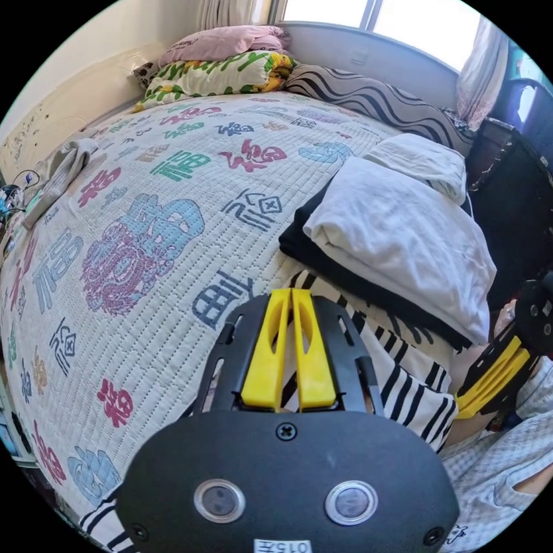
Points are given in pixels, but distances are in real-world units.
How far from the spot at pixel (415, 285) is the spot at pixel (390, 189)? 0.113 m
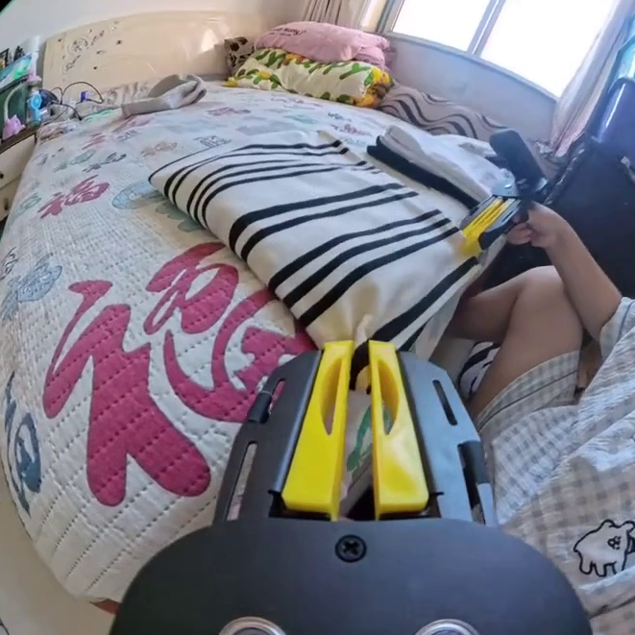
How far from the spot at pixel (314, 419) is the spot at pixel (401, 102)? 1.708 m
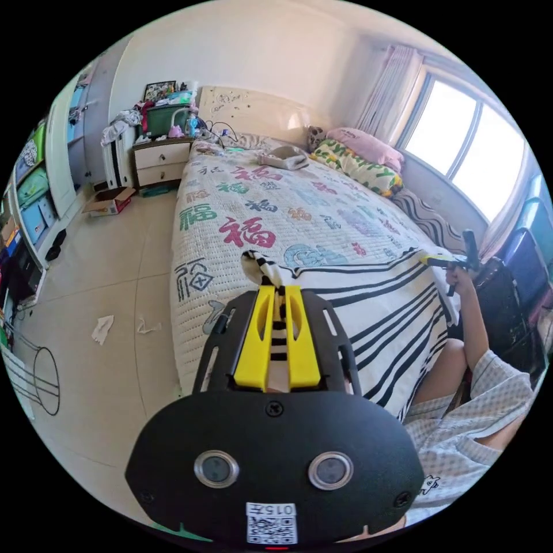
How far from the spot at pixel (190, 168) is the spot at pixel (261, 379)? 0.835 m
